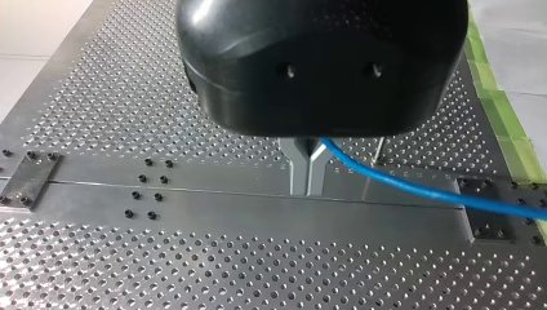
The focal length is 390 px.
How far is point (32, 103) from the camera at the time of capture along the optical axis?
0.654 metres

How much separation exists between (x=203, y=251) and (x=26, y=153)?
321mm

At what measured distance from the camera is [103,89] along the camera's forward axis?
2.244 ft

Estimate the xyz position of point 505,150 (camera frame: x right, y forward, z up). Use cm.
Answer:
(35.1, 60.8, 2.6)

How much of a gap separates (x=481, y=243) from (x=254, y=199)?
0.299 m

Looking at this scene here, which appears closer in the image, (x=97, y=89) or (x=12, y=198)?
(x=12, y=198)

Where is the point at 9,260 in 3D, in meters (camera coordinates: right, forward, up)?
(-0.324, 0.474, -0.112)

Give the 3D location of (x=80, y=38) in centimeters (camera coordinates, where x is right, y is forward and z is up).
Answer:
(-39.2, 78.2, 25.6)

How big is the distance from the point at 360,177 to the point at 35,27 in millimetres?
944

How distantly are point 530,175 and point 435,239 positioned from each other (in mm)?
202

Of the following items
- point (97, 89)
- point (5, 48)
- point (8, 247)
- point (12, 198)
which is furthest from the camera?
point (5, 48)

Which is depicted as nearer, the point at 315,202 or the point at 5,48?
the point at 315,202

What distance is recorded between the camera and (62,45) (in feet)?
2.511

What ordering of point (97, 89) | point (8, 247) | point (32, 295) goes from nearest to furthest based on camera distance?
point (32, 295), point (8, 247), point (97, 89)

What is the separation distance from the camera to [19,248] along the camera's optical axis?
1.583 feet

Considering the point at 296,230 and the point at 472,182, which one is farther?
the point at 472,182

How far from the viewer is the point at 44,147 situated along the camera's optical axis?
1.940ft

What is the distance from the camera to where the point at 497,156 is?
59.9 centimetres

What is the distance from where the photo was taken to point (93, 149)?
593mm

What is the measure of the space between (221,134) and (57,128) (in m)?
0.258

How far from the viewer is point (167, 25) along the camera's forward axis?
2.703ft

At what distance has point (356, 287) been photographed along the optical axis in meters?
0.460

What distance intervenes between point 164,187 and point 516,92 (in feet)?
2.058
